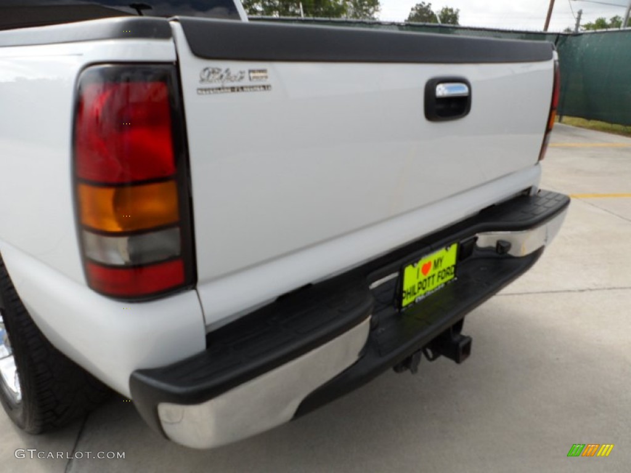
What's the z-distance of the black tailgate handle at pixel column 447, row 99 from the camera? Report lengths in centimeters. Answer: 242.8 centimeters
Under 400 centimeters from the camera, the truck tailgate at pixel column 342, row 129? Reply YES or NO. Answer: YES
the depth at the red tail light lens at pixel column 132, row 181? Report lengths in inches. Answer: 72.5 inches
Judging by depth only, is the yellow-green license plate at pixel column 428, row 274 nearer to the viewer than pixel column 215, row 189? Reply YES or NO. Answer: NO
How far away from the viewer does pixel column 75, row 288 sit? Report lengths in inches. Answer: 78.6 inches
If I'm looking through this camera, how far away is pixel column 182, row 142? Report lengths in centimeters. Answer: 185.0 centimeters
